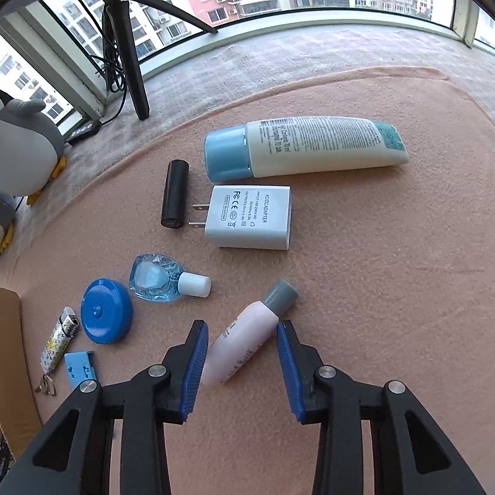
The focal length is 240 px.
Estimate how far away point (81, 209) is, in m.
0.203
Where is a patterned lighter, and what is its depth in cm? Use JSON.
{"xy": [67, 325], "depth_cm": 16.0}
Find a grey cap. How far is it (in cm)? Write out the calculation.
Pixel: (281, 296)
Endpoints: (269, 309), (291, 285)
Apparent span = sqrt((291 - 269)^2 + (309 - 285)^2) = 33 px
Physical span ≈ 1.7 cm
Distance = focal length * physical span / apparent span = 240 * 1.7 / 33 = 12.4 cm
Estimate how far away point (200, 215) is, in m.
0.163
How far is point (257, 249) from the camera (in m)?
0.147
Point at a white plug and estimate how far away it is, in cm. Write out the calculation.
Pixel: (245, 216)
Endpoints: (207, 214), (290, 218)
Apparent span = sqrt((290 - 207)^2 + (218 - 214)^2) = 83 px
Physical span ≈ 4.7 cm
Distance = focal length * physical span / apparent span = 240 * 4.7 / 83 = 13.6 cm
